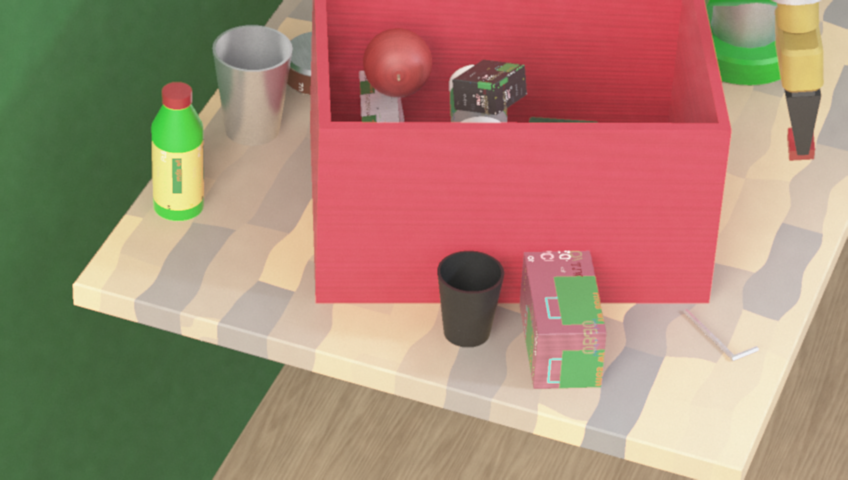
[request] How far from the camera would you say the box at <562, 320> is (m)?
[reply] 2.93 m.
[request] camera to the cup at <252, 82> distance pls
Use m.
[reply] 3.17 m.
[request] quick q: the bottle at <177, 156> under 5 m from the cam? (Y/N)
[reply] Y.
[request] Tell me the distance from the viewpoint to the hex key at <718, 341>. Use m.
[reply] 3.01 m.
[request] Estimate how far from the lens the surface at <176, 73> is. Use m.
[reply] 3.53 m.
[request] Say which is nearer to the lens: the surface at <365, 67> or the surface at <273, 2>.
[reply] The surface at <365, 67>.
